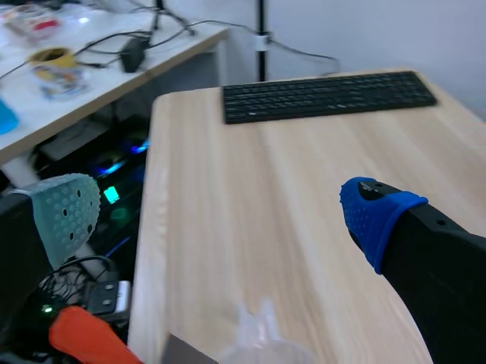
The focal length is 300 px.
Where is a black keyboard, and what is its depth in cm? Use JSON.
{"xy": [327, 95], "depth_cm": 58.0}
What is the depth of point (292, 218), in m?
0.397
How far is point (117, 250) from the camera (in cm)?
97.2
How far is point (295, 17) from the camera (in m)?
0.749
